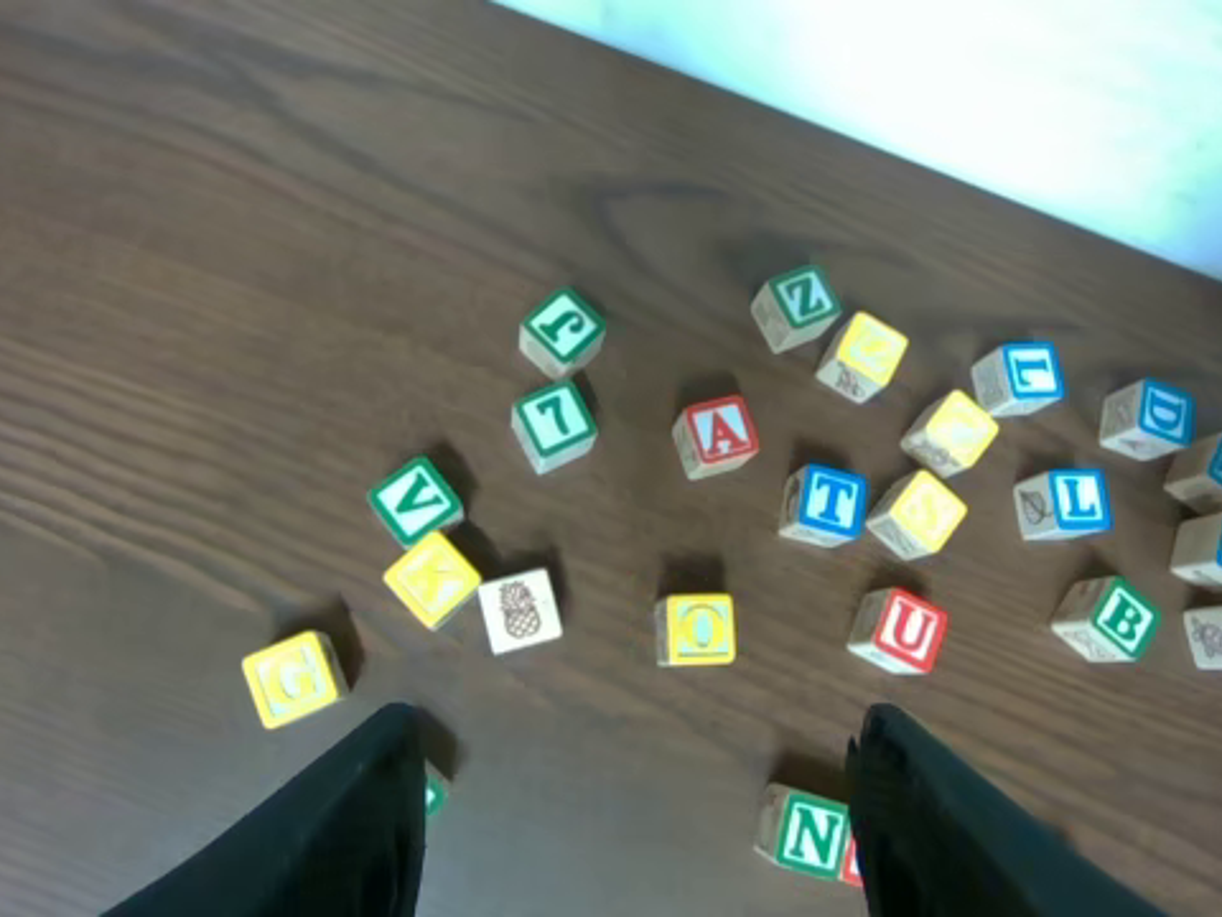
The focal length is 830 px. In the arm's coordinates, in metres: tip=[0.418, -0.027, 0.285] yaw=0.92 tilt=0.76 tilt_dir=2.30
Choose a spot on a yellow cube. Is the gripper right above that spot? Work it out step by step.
Yellow cube: pixel (431, 576)
Where the gripper would land: (509, 715)
Gap right in the image ≈ -0.037 m
Gap up in the image ≈ 0.056 m
Image right, in the arm's axes = (cos(yaw), sin(yaw)) = (cos(0.92), sin(0.92)) = (0.606, 0.796)
Image up, in the arm's axes = (-sin(yaw), cos(yaw)) = (-0.796, 0.606)
Move = gap right × image right + gap up × image up = -0.037 × (0.606, 0.796) + 0.056 × (-0.796, 0.606) = (-0.067, 0.004) m
Goal = tip + move = (0.418, -0.027) + (-0.067, 0.004) = (0.351, -0.023) m
Distance to move = √((-0.067)² + 0.004²) = 0.067 m
Lined up (within 0.02 m)? 0.067 ≥ 0.02, so no
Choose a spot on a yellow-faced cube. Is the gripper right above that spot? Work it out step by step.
Yellow-faced cube: pixel (917, 513)
Where the gripper would land: (509, 715)
Gap right in the image ≈ 0.187 m
Gap up in the image ≈ 0.093 m
Image right, in the arm's axes = (cos(yaw), sin(yaw)) = (cos(0.92), sin(0.92)) = (0.606, 0.796)
Image up, in the arm's axes = (-sin(yaw), cos(yaw)) = (-0.796, 0.606)
Move = gap right × image right + gap up × image up = 0.187 × (0.606, 0.796) + 0.093 × (-0.796, 0.606) = (0.039, 0.205) m
Goal = tip + move = (0.418, -0.027) + (0.039, 0.205) = (0.457, 0.178) m
Distance to move = √(0.039² + 0.205²) = 0.209 m
Lined up (within 0.02 m)? 0.209 ≥ 0.02, so no
